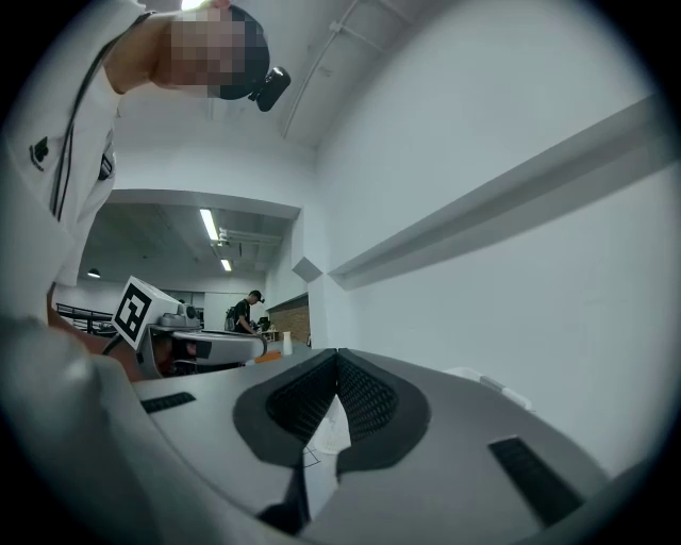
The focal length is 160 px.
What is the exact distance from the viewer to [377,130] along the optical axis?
31.35 inches

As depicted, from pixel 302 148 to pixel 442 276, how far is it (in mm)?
2093

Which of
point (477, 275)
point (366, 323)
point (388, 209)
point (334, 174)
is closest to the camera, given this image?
point (477, 275)

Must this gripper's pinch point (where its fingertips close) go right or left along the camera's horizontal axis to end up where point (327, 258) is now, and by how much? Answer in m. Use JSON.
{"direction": "left", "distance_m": 0.087}

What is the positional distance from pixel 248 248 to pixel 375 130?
15.636 ft

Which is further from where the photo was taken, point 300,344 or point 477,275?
point 300,344

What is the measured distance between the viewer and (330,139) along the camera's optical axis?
1420 mm

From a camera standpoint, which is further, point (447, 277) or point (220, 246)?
point (220, 246)

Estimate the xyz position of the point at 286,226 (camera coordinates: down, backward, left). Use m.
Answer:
(-0.921, -3.227, 1.100)

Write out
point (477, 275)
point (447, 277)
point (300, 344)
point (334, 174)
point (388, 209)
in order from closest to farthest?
1. point (477, 275)
2. point (447, 277)
3. point (388, 209)
4. point (334, 174)
5. point (300, 344)

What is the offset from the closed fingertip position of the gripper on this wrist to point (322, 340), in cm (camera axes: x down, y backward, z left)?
(53.4, -114.7, 12.3)

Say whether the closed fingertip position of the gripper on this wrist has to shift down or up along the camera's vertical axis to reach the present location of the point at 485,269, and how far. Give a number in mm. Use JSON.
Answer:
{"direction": "up", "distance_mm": 52}

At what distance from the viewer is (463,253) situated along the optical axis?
1.798ft

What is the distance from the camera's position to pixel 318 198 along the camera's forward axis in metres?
1.504

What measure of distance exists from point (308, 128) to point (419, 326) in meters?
2.238

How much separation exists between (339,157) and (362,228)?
792 millimetres

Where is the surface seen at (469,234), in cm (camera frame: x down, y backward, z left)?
(-13.9, -52.2, -52.2)

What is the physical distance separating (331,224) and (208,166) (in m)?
1.330

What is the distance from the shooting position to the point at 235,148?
1262 millimetres

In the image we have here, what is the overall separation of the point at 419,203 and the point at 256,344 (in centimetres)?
69.3

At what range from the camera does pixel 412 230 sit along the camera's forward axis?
26.17 inches

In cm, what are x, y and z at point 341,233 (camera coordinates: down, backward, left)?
(-25.9, -112.9, -1.8)

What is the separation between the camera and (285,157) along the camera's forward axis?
60.71 inches

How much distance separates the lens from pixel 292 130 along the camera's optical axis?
4.914ft

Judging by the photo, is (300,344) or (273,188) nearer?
(273,188)

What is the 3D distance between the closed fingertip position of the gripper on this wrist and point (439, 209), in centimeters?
61.6

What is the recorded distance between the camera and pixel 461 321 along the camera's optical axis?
1.791 ft
